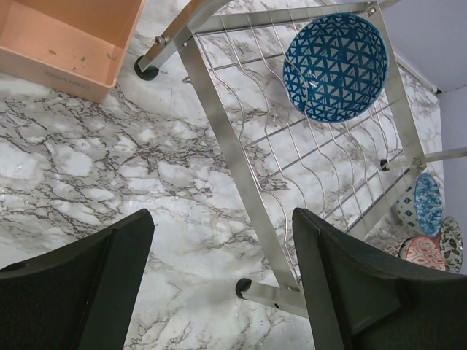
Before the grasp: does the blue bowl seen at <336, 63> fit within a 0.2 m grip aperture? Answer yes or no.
Yes

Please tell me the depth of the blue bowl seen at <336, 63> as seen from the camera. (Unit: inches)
About 14.0 in

